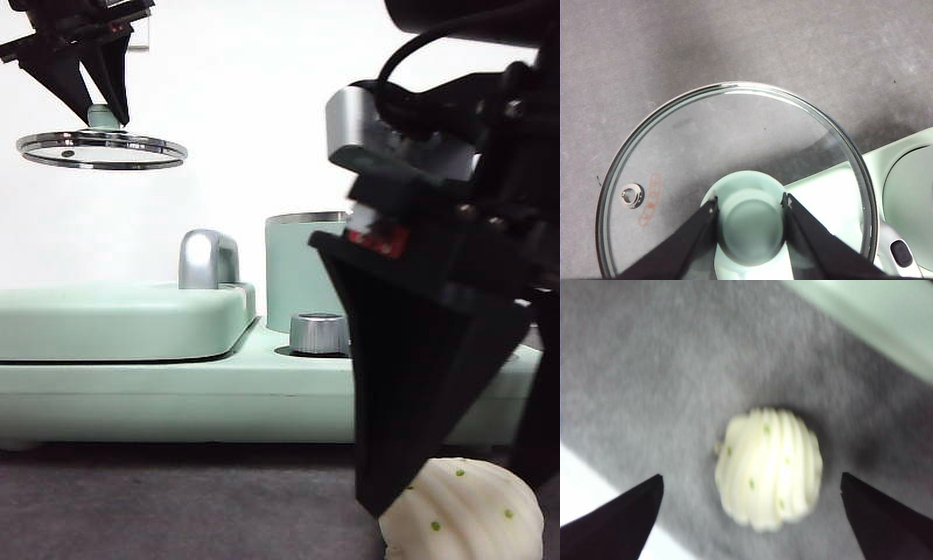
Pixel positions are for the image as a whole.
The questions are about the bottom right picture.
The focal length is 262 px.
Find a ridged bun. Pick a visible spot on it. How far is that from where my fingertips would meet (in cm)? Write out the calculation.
Where the fingertips would meet: at (753, 482), depth ≈ 12.3 cm
Ridged bun: at (769, 468), depth ≈ 11.2 cm
Ahead = object depth − fingertip depth = 11.2 − 12.3 = -1.1 cm
Right of the fingertips ≈ 0.7 cm
Down from the fingertips ≈ -0.9 cm
Distance = √(ahead² + right² + down²) = √((-1.1)² + 0.7² + (-0.9)²) = 1.6 cm
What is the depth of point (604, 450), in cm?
16.1
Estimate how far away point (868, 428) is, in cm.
13.4
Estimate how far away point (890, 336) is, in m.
0.092
